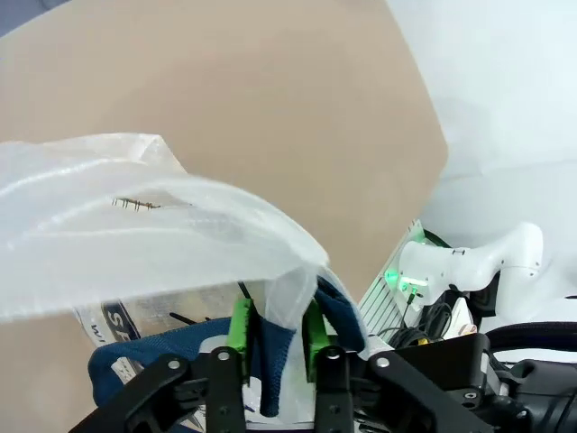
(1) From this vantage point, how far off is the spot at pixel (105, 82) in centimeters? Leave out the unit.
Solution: 29.1
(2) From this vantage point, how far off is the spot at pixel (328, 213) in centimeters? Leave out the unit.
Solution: 49.9
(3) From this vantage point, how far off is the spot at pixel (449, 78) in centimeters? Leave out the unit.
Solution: 81.8
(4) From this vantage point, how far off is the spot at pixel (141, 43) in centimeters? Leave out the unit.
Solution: 31.3
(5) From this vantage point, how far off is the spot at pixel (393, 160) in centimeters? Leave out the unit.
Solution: 61.0
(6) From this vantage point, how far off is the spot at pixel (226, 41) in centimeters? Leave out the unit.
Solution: 38.3
